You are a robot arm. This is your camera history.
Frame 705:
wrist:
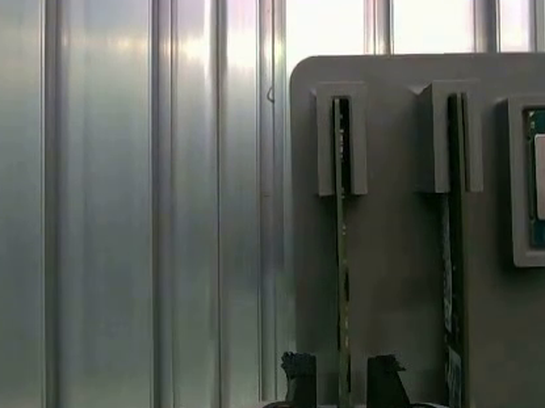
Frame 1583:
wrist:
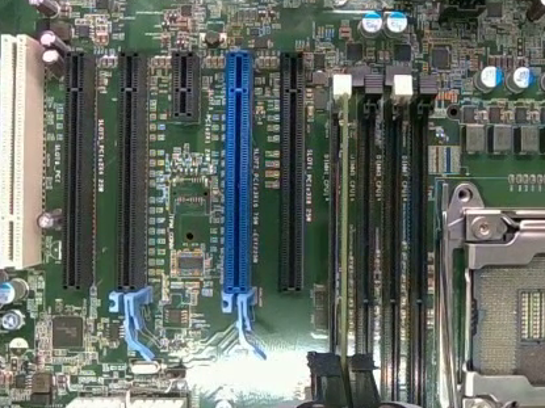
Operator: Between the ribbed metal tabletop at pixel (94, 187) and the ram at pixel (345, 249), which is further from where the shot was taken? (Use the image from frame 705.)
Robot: the ribbed metal tabletop
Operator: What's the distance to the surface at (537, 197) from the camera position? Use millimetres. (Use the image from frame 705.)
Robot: 164 millimetres
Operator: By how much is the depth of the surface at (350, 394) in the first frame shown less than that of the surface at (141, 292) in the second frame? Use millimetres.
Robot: 28 millimetres
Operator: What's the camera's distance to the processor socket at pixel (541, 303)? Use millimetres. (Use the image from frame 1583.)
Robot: 192 millimetres
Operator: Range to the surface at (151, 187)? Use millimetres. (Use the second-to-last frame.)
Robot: 193 millimetres
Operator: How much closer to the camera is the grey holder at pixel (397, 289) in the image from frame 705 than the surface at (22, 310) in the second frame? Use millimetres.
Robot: 30 millimetres
